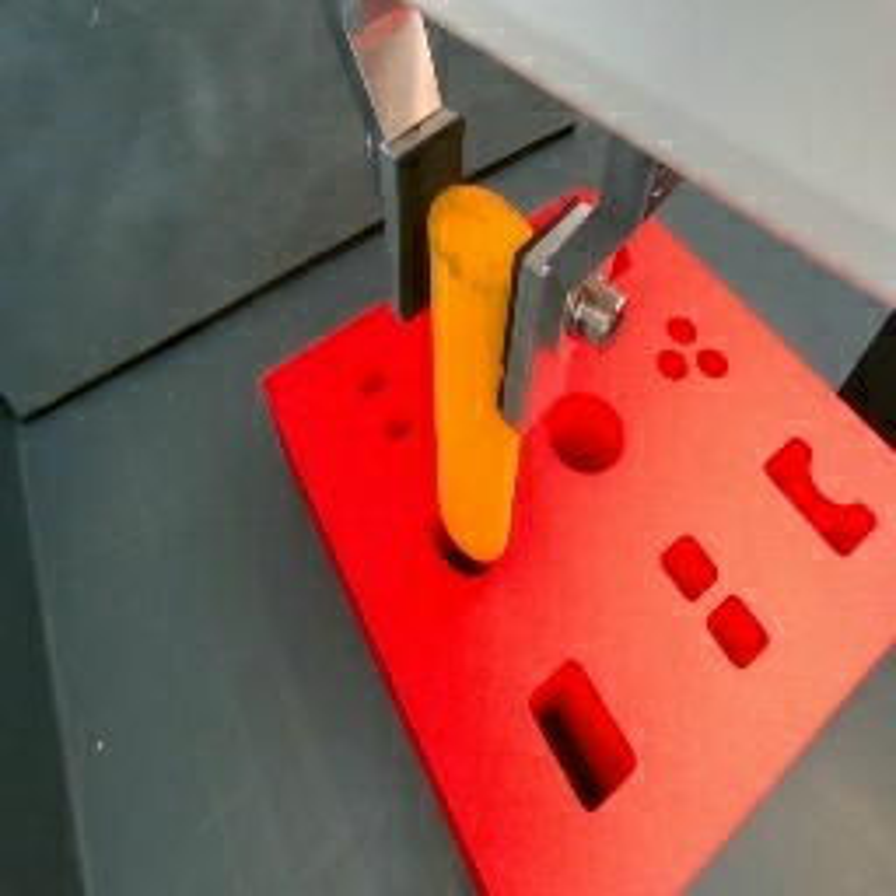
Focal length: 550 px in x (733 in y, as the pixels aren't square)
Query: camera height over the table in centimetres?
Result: 25.5
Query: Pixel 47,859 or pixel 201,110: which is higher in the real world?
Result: pixel 201,110
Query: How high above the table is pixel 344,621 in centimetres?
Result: 0.0
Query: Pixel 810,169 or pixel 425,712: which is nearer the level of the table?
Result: pixel 425,712
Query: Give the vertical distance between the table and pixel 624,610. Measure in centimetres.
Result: 4.9
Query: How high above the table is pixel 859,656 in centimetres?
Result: 4.9
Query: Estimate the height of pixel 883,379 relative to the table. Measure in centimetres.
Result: 3.4
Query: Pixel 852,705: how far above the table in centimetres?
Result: 0.0
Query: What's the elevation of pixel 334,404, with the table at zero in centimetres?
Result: 4.9
